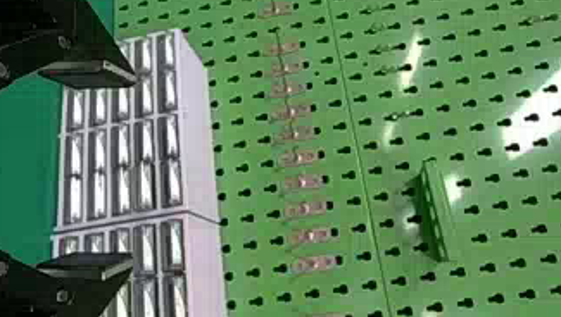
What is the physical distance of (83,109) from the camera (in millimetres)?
648

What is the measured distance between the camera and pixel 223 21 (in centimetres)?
84.8

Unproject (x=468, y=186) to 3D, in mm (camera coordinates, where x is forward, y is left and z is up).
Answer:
(663, -342, -52)

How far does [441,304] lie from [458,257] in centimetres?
11.5

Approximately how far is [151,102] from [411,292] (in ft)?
1.770

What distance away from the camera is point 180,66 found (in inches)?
25.61

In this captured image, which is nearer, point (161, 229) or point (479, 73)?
point (161, 229)

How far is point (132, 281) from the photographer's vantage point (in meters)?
0.536

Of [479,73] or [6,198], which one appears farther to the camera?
[479,73]

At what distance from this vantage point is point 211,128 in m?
0.770

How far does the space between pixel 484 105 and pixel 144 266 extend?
0.649m

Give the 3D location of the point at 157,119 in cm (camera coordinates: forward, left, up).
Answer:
(61.7, 20.0, 6.3)

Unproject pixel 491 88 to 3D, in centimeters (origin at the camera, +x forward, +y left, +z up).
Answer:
(69.7, -40.1, 13.3)

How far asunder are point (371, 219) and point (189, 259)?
0.322 meters

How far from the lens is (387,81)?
0.736 meters

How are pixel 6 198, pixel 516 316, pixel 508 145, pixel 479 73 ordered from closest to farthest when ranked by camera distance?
pixel 6 198, pixel 516 316, pixel 508 145, pixel 479 73

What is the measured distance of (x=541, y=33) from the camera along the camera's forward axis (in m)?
0.713

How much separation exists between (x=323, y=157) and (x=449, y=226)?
0.873 ft

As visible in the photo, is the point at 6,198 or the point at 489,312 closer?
the point at 6,198

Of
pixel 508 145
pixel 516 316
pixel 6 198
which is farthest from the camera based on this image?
pixel 508 145

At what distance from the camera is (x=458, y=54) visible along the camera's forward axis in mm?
729

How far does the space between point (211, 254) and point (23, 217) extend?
27.9 cm

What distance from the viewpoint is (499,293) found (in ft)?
1.931
